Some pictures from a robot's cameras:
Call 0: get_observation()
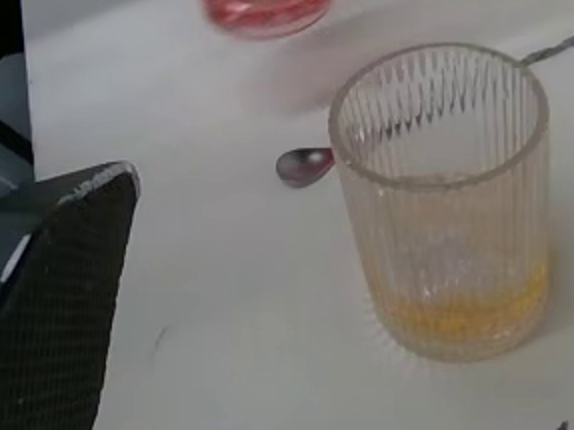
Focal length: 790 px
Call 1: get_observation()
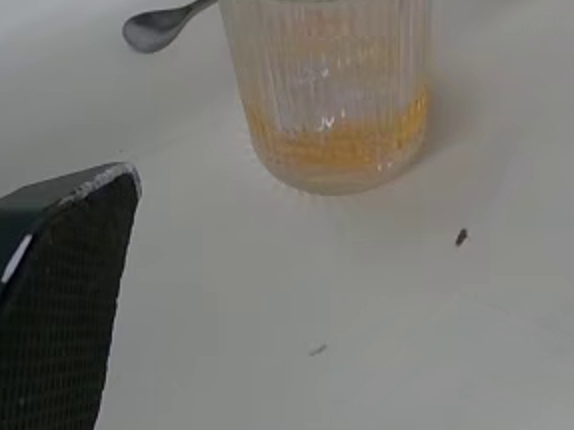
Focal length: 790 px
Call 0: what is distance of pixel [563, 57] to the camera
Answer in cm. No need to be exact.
about 37 cm
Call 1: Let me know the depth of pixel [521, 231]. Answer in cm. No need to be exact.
about 26 cm
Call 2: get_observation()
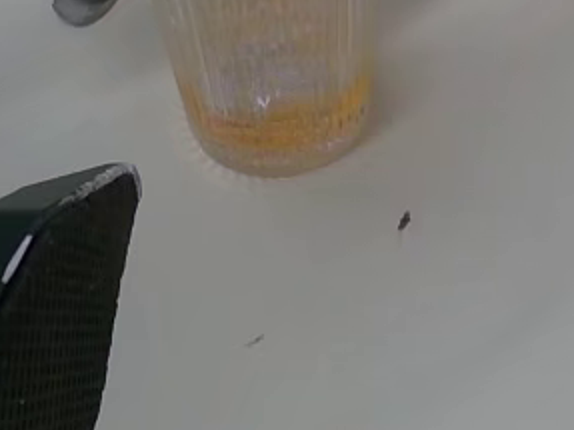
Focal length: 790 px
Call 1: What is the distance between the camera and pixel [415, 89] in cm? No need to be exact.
about 26 cm
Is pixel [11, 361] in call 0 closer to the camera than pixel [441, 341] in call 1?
yep
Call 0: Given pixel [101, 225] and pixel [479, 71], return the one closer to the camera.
pixel [101, 225]
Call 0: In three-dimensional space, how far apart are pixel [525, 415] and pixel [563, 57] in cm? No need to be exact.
about 19 cm
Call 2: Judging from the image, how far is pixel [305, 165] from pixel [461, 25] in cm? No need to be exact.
about 9 cm
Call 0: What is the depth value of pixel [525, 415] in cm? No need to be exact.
about 27 cm
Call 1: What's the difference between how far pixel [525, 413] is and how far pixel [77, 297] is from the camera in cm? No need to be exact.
about 15 cm
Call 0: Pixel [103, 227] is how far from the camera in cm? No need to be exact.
about 9 cm
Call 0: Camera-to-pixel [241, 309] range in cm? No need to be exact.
about 32 cm
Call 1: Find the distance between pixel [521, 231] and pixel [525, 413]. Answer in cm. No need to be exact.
about 6 cm
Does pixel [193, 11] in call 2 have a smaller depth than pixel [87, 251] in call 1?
nope
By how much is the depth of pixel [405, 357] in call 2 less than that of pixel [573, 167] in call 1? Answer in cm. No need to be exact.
4 cm
